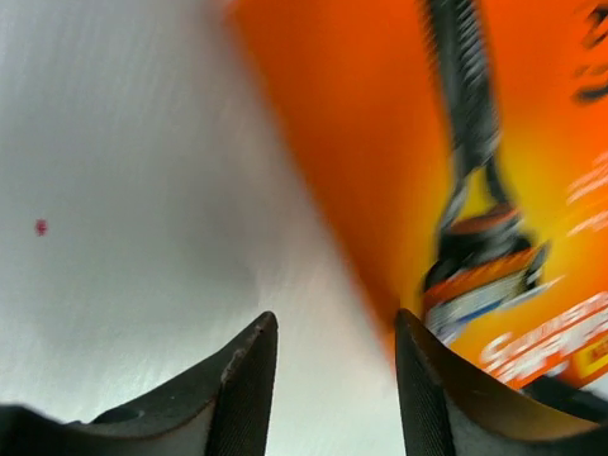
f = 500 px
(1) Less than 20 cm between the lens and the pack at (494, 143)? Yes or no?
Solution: yes
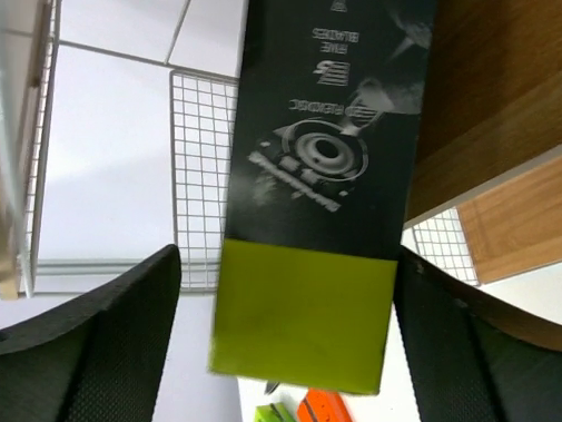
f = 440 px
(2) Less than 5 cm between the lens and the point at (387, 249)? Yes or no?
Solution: no
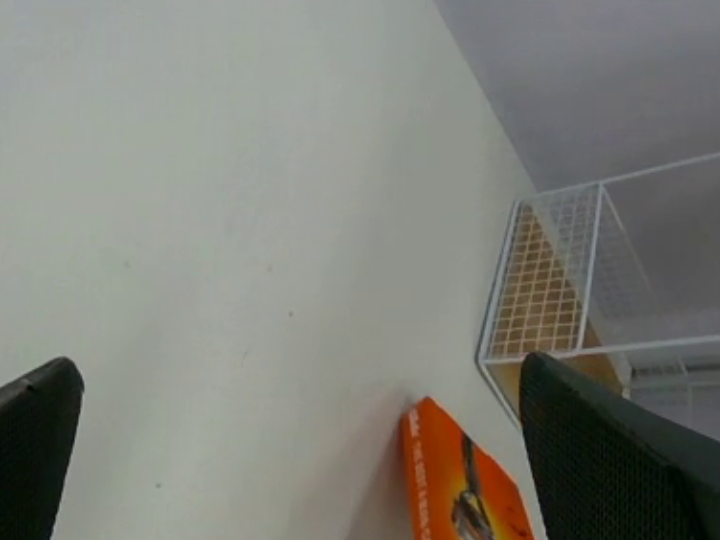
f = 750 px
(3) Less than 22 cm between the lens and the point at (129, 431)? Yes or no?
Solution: no
